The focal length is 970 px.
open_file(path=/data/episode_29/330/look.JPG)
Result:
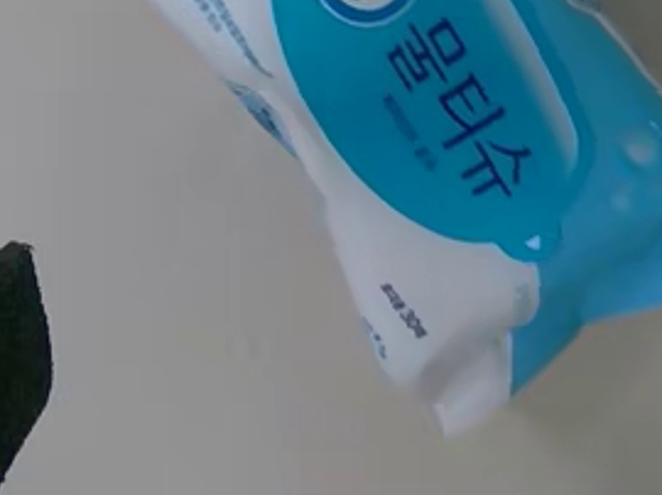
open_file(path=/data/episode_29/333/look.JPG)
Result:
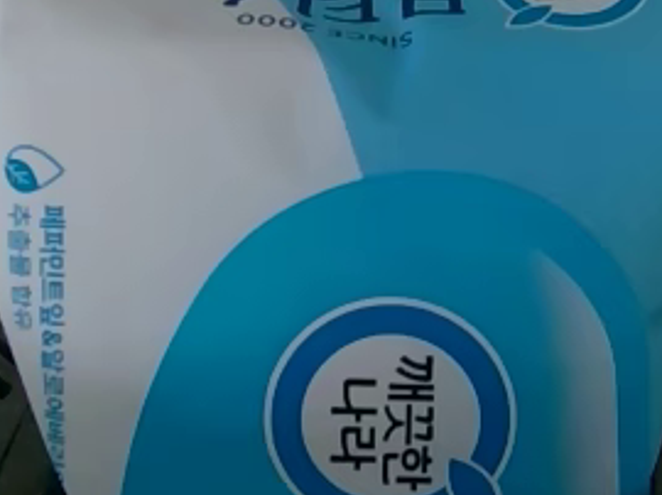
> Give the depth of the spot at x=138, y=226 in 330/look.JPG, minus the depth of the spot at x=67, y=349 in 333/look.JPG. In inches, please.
6.7 inches
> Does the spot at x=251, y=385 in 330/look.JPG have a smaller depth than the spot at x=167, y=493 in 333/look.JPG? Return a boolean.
false
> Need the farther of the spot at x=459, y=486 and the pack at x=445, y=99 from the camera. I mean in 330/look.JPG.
the spot at x=459, y=486
